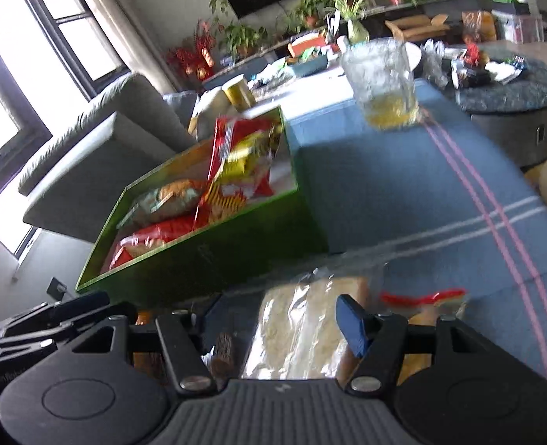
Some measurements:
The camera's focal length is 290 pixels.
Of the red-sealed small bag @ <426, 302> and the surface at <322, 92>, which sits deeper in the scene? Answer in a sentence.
Of the red-sealed small bag @ <426, 302> and the surface at <322, 92>, the more distant from the viewpoint is the surface at <322, 92>.
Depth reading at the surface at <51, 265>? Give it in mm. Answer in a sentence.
The surface at <51, 265> has a depth from the camera of 990 millimeters.
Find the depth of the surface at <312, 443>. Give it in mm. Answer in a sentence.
Seen from the camera, the surface at <312, 443> lies at a depth of 39 millimeters.
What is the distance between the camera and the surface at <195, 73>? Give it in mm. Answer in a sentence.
The surface at <195, 73> appears at a camera distance of 2208 millimeters.
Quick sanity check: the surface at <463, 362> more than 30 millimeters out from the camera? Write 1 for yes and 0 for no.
1
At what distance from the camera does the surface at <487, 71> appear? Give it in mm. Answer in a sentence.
The camera sees the surface at <487, 71> at a depth of 609 millimeters.
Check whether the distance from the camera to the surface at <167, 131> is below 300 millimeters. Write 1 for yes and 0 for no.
0
